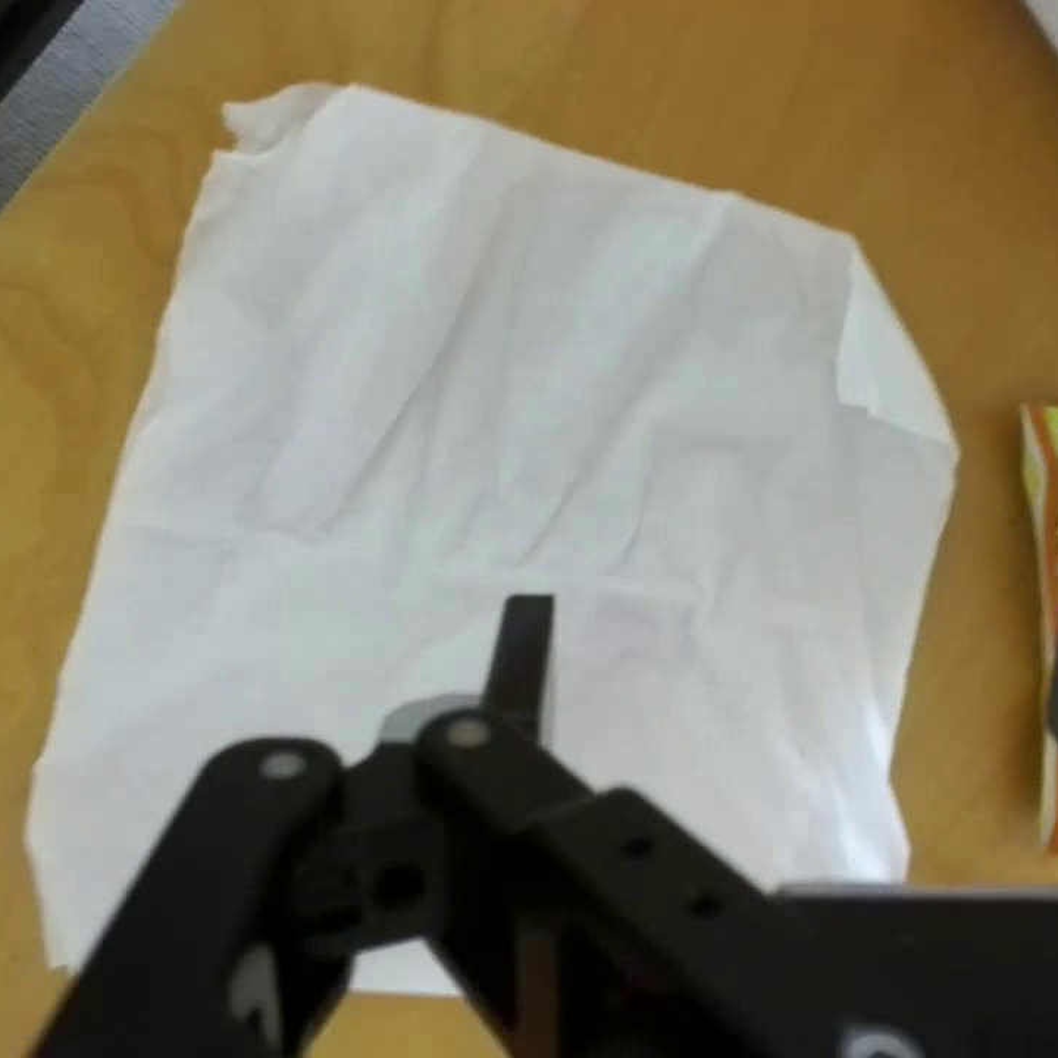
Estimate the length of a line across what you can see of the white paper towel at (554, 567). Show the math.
Actual span ~ 19.8 cm
Opposite edges: (109, 514), (918, 611)
Apparent span = sqrt((918 - 109)**2 + (611 - 514)**2) = 815 px
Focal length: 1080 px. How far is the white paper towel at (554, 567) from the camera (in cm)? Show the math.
Depth = focal length * actual span / apparent span = 1080 * 19.8 / 815 = 26.2 cm
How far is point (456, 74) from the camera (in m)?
0.247
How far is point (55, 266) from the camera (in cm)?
23.1
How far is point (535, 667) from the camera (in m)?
0.136
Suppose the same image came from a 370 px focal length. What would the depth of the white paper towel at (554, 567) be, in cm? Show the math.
Depth = focal length * actual span / apparent span = 370 * 19.8 / 815 = 9.0 cm
